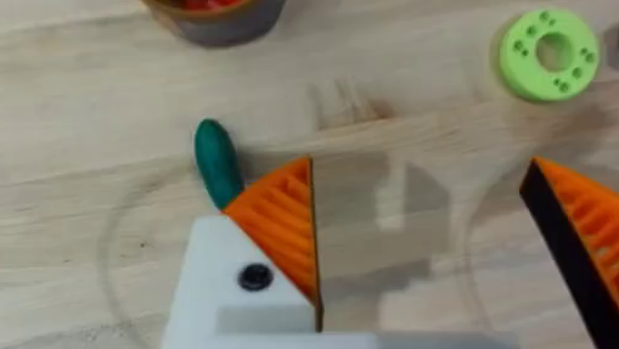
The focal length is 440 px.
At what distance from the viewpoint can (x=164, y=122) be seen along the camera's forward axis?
0.43 metres

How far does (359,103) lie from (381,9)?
0.11 m

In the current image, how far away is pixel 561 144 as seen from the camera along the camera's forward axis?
44.4 centimetres

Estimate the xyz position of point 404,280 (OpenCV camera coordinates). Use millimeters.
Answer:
(88, 98, 409)

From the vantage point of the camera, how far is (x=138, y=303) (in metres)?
0.39

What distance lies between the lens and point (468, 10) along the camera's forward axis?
472 mm

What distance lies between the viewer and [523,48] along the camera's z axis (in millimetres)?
430

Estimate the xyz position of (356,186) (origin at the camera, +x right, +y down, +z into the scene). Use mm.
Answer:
(46, 12, 425)

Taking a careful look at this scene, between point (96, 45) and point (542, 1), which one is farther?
point (542, 1)

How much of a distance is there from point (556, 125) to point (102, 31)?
18.30 inches

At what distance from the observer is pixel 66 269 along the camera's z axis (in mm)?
395

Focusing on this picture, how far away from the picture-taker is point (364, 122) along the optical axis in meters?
0.44

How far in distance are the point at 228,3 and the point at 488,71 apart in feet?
0.88

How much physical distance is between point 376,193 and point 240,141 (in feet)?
0.46

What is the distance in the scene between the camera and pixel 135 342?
38.6 cm

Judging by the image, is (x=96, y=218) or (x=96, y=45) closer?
(x=96, y=218)

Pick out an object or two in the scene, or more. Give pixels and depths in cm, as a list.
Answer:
- vegetable (215, 162): 38.4 cm

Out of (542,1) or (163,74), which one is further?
(542,1)
